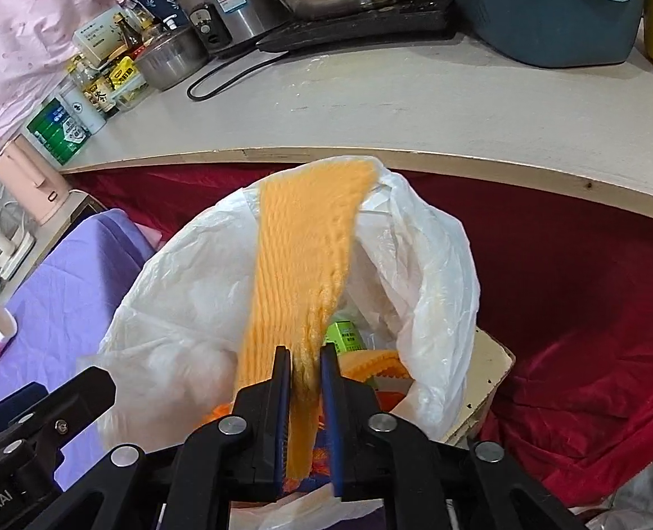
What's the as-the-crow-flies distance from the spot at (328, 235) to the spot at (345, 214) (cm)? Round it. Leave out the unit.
1
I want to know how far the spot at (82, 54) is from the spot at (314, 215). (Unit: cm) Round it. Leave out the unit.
126
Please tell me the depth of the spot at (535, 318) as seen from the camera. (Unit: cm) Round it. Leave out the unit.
41
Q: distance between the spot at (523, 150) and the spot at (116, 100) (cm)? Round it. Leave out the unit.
98
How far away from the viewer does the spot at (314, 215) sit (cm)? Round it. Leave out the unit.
15
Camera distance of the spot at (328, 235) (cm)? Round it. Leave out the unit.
14
